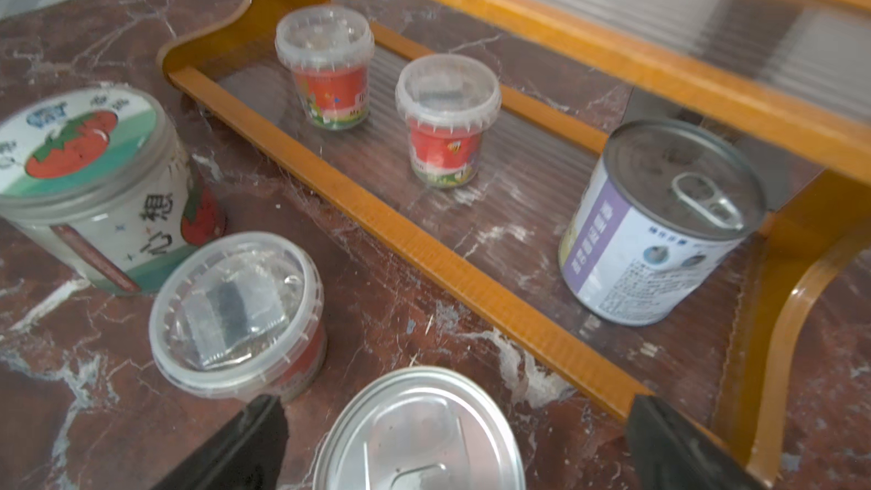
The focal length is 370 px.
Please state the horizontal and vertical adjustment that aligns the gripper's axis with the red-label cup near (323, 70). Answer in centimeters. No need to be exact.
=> 9 centimeters left, then 5 centimeters up
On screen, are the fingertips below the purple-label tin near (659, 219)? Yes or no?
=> Yes
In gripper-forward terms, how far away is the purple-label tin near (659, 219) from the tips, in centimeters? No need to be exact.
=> 8 centimeters
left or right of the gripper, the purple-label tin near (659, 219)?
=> Right
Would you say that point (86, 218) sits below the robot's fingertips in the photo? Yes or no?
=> No
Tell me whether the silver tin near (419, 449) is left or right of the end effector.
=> Left
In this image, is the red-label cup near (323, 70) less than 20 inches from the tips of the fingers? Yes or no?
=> Yes
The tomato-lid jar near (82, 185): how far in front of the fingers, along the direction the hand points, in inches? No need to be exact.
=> 4 inches
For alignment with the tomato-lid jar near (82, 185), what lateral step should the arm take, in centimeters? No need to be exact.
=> 18 centimeters left
